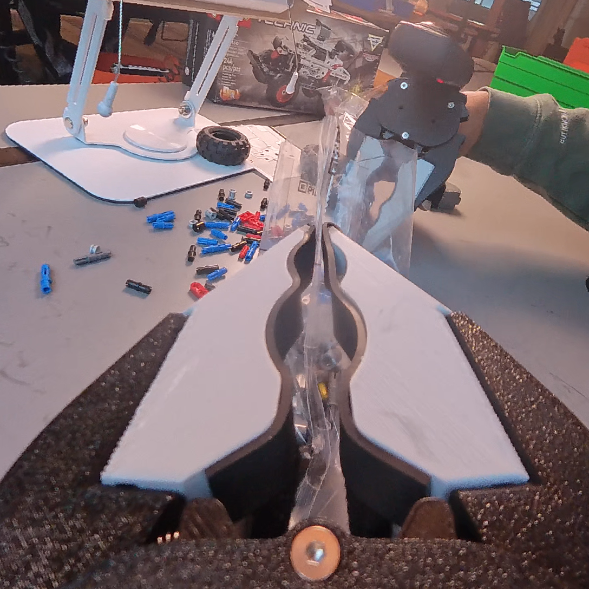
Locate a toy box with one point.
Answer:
(292, 62)

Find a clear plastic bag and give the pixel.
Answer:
(316,354)

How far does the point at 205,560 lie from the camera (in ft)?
0.176

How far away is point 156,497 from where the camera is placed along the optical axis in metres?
0.065

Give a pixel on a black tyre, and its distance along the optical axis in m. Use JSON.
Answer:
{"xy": [221, 145], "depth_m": 0.448}

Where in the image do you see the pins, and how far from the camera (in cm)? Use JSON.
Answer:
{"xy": [224, 236], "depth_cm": 36.2}

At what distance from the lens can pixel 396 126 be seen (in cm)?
36.1

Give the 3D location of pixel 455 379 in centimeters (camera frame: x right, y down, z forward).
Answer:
(3.0, 1.6, 8.0)

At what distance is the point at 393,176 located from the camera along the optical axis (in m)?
0.343

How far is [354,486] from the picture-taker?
7.9 centimetres

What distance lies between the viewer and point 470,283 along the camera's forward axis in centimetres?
40.1

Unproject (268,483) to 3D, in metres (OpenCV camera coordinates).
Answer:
(-0.004, 0.031, 0.073)

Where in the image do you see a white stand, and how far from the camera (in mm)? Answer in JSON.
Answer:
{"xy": [123, 163], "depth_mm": 418}

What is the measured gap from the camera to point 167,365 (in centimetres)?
8.7

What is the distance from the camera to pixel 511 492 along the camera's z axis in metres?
0.062
